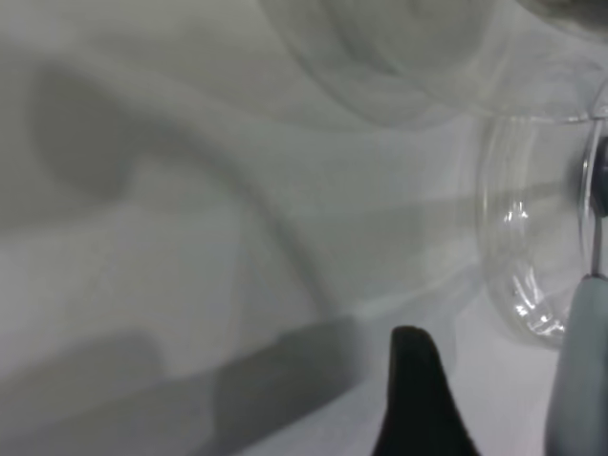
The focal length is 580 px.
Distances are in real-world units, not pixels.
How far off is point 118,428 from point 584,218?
0.172 m

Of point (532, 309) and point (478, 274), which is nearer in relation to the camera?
point (478, 274)

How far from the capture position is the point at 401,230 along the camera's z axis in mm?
145

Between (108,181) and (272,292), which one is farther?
(272,292)

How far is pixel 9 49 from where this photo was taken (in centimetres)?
8.7

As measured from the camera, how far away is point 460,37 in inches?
6.08

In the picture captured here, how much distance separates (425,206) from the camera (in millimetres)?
150

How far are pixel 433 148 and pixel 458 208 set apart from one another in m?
0.019

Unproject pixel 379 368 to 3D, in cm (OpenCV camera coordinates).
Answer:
(1.8, 3.4, 14.1)

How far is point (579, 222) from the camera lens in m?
0.204

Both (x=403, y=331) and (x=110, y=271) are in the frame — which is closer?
(x=110, y=271)

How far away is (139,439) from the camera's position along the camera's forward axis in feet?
0.335

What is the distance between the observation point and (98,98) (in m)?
0.096

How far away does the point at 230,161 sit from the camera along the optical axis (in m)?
0.112

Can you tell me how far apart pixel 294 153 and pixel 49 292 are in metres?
0.055

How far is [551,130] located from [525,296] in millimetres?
54

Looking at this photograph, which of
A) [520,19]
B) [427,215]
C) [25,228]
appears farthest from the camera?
[520,19]

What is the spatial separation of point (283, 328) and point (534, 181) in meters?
0.104

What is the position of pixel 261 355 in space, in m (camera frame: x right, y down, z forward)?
(-0.009, 0.026, 0.119)

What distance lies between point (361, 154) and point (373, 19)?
3.1cm

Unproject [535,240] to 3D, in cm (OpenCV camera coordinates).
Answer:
(7.3, 0.4, 18.6)

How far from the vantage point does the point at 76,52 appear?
93 millimetres

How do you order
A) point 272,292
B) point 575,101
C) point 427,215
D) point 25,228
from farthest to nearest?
point 575,101, point 427,215, point 272,292, point 25,228
